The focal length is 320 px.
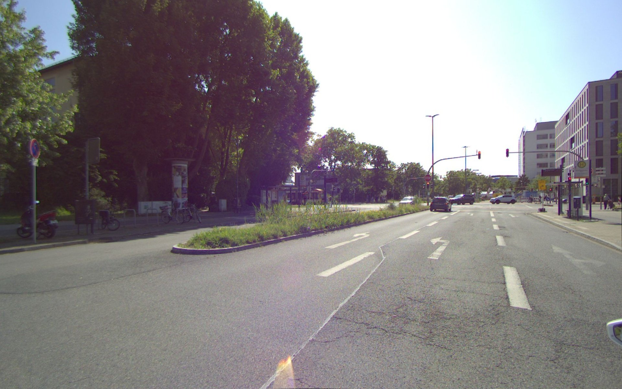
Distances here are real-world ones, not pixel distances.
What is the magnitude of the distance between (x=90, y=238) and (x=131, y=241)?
7.87 feet

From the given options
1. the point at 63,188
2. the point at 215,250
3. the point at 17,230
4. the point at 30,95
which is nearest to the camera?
the point at 215,250

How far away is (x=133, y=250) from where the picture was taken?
8334 mm

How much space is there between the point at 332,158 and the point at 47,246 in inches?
2807

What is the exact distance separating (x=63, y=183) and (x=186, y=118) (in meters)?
10.0

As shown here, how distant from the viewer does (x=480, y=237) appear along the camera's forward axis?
1122cm

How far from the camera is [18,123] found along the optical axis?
30.6ft

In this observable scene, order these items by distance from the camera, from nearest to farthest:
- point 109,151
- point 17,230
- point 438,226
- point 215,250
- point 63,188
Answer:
point 215,250, point 17,230, point 438,226, point 63,188, point 109,151

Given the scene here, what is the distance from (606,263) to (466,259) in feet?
10.1

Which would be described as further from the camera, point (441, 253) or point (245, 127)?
point (245, 127)

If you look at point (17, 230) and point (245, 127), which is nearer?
point (17, 230)

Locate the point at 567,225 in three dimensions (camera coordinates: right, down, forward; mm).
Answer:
(11997, 1289, 15084)

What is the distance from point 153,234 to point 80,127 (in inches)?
769

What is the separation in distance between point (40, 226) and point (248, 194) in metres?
29.9

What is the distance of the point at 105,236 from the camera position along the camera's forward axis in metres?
11.7

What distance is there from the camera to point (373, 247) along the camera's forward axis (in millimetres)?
8916

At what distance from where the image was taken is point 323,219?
518 inches

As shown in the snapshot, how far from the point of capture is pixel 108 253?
26.6 ft

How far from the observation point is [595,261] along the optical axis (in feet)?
24.4

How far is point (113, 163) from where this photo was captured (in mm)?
27713

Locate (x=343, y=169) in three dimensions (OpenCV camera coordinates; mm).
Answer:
(7517, -6486, 79491)

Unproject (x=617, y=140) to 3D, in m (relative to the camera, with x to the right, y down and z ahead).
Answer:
(56.79, -10.15, 59.45)

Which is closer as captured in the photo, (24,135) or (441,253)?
(441,253)
